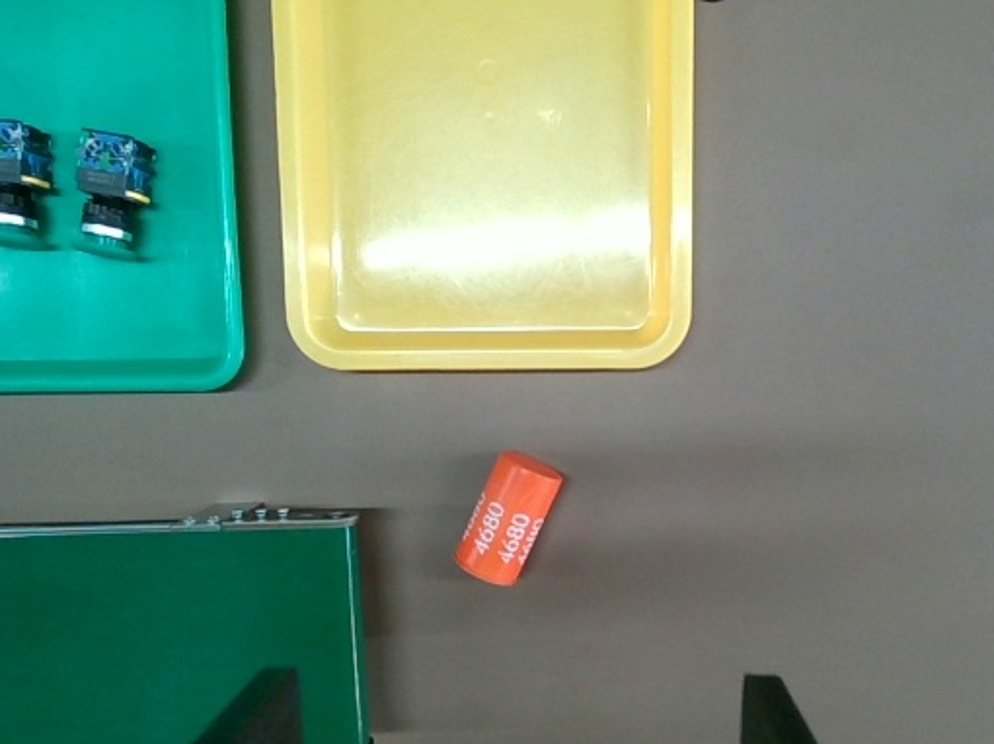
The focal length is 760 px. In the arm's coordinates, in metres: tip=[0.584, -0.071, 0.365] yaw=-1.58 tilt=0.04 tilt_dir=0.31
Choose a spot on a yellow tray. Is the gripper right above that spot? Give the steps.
Yellow tray: pixel (484, 102)
Spot straight below the gripper: (564, 461)
Error right in the image ≈ -0.050 m
Error up in the image ≈ 0.243 m
Image right, in the arm's axes = (cos(yaw), sin(yaw)) = (cos(-1.58), sin(-1.58)) = (-0.009, -1.000)
Image up, in the arm's axes = (-sin(yaw), cos(yaw)) = (1.000, -0.009)
Move = error right × image right + error up × image up = -0.050 × (-0.009, -1.000) + 0.243 × (1.000, -0.009) = (0.243, 0.048) m
Target = tip + move = (0.584, -0.071) + (0.243, 0.048) = (0.827, -0.023) m
Length of the move = √(0.243² + 0.048²) = 0.248 m
Lined up (within 0.02 m)? 0.248 ≥ 0.02, so no
